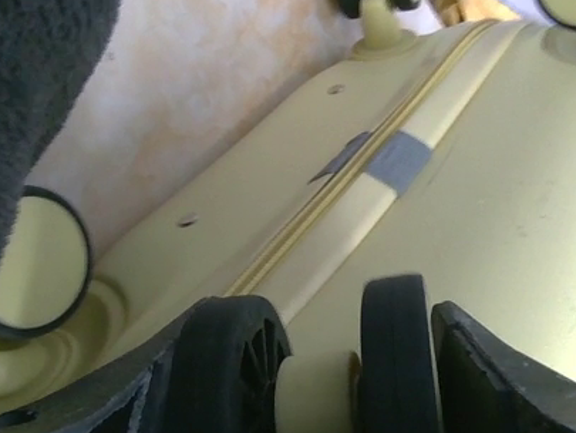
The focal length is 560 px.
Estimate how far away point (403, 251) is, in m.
0.195
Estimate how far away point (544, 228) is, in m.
0.198
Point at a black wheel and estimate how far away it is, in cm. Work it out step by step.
Pixel: (397, 386)
Endpoints: (364, 424), (438, 414)
Size in the image = sqrt((438 - 364)**2 + (424 - 414)**2) = 75 px
Real size ~ 1.2 cm
Depth = focal length * real size / size in the image = 560 * 1.2 / 75 = 9.0 cm
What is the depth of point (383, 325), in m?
0.099
